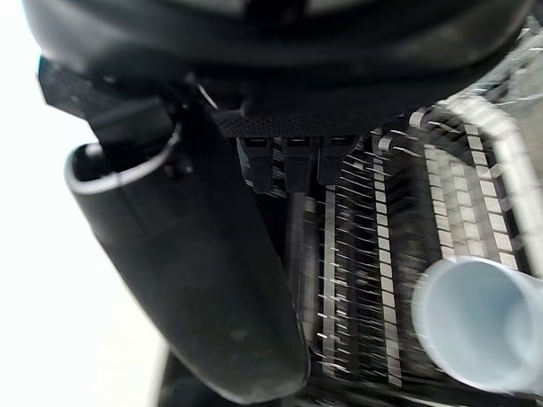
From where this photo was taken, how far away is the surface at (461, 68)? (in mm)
50

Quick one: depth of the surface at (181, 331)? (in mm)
64

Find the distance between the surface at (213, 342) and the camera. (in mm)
67

